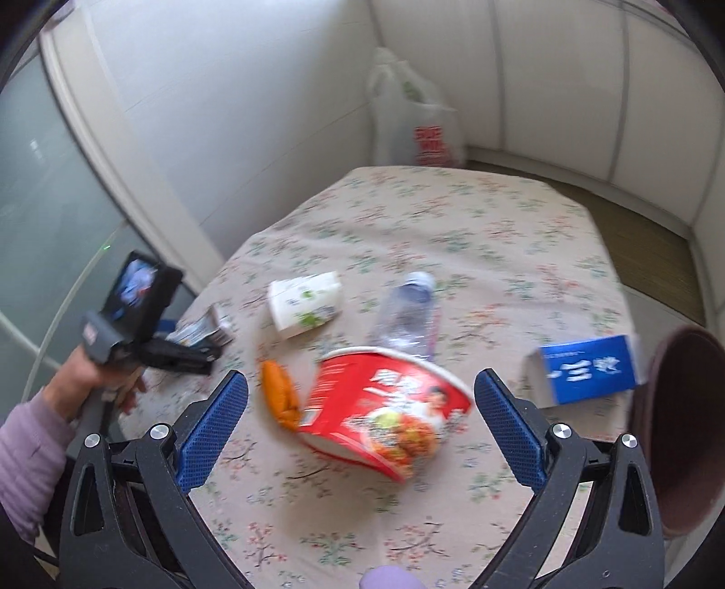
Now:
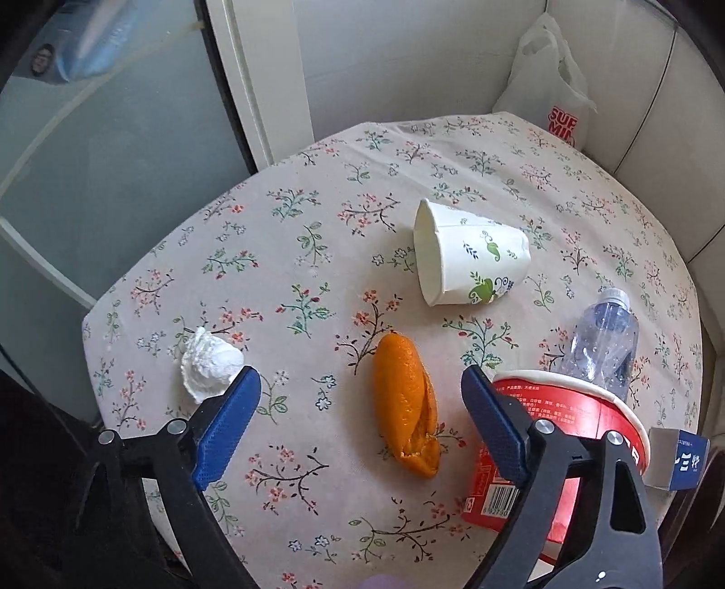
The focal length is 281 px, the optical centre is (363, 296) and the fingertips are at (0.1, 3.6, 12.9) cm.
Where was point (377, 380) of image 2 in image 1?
[265, 387]
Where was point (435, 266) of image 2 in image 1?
[276, 319]
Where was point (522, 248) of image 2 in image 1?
[329, 283]
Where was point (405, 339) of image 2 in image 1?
[271, 361]
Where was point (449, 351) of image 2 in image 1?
[305, 361]
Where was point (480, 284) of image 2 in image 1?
[304, 318]
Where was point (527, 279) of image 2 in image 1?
[354, 298]
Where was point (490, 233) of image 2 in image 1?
[307, 285]
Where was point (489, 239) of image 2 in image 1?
[304, 290]
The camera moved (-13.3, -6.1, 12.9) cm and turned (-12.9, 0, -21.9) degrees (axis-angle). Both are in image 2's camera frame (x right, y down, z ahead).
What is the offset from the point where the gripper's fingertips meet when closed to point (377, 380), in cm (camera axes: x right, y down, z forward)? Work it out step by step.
Match in image 1: (265, 387)
Lens distortion: too large to triangulate
Depth by eye ≈ 16.1 cm
Right of the camera ≈ 0.9 cm
Down from the camera ≈ 5.0 cm
Offset = (right, down, depth) - fingertips = (0.9, 5.0, 16.1) - (0.1, 3.6, 12.9) = (0.8, 1.4, 3.2) cm
Between the fingers? no
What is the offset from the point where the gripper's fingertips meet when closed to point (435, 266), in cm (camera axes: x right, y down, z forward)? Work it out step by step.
Match in image 1: (276, 319)
Lens distortion: small
Corrected for the turn = (276, 319) rotated by (12.9, 0, 21.9) degrees = (284, 222)
Disparity in x = 284 - 435 = -151 px
Pixels from centre = 284 - 363 = -79 px
Depth = (focal length · move right - pixels from centre · move ahead) / disparity = (281 · (-13.3) - (-79) · 12.9) / (-151) = (-3737.3 - (-1019.1)) / (-151) = -2718.2 / (-151) = 18.0 cm
Right of the camera ≈ 4.8 cm
Down from the camera ≈ -1.9 cm
Offset = (right, down, depth) - fingertips = (4.8, -1.9, 18.0) - (0.1, 3.6, 12.9) = (4.7, -5.5, 5.1) cm
Between the fingers? no
